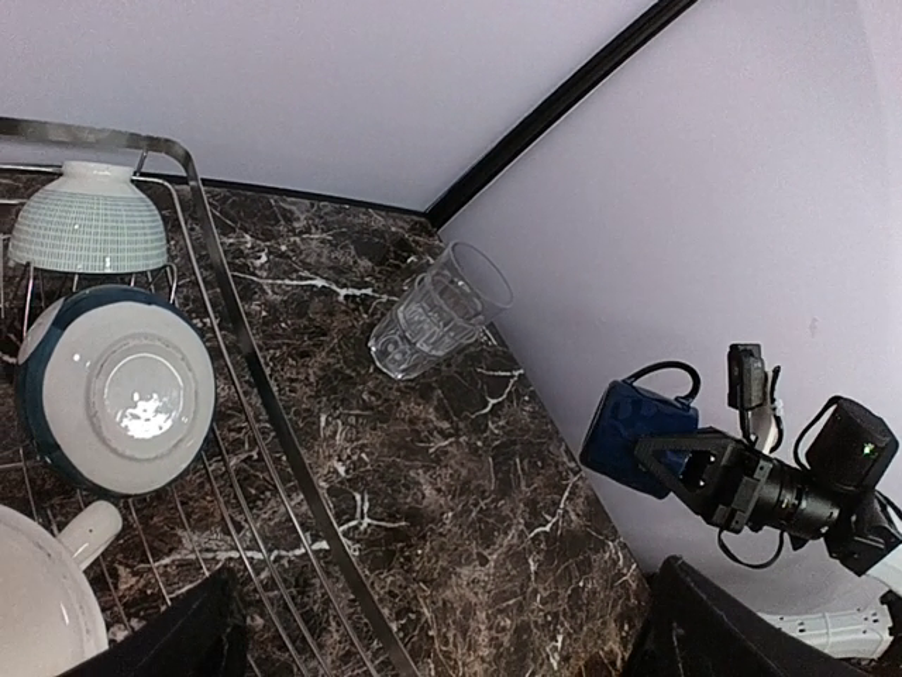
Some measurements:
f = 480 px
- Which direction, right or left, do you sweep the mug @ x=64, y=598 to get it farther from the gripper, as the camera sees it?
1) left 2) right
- 1
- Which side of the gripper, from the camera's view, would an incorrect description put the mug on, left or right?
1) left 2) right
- 2
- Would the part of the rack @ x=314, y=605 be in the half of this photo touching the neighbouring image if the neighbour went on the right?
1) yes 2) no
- 2
